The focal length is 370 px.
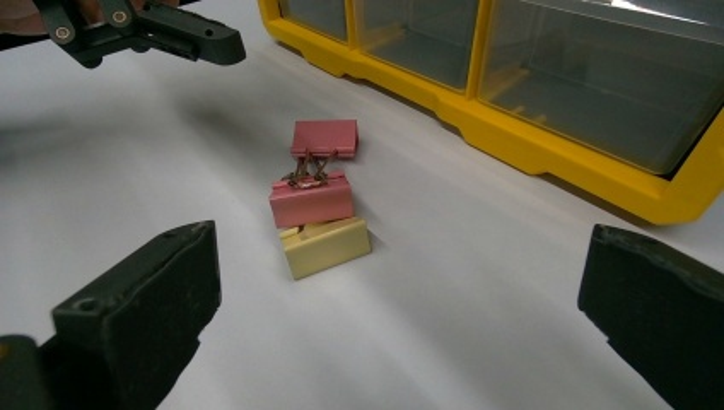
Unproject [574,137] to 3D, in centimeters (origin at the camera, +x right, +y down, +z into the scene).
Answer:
(11.9, -3.8, 20.6)

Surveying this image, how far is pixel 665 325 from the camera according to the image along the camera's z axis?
0.068 metres

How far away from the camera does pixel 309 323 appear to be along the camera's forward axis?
6.60 inches

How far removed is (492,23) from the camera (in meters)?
0.206

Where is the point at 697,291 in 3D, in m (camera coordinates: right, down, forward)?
(0.057, 0.015, 0.062)

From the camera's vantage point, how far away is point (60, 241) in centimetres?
21.6

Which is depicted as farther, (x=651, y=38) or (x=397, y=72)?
(x=397, y=72)

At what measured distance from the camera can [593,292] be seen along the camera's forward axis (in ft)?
0.274

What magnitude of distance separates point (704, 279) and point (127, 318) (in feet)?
0.313

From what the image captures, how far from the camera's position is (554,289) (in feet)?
0.557

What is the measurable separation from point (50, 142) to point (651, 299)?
38.4 cm

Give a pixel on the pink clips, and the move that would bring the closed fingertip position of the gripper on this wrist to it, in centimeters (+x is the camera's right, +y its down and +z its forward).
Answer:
(311,183), offset (-3.5, -1.8, 8.3)

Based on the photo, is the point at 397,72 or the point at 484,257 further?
the point at 397,72

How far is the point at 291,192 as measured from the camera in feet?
0.618

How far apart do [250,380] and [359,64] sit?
242 millimetres

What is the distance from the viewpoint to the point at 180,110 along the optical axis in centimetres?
31.5

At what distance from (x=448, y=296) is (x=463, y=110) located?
0.414 feet

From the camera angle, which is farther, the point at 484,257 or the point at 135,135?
the point at 135,135

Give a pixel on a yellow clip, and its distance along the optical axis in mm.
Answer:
[326, 246], 181 mm
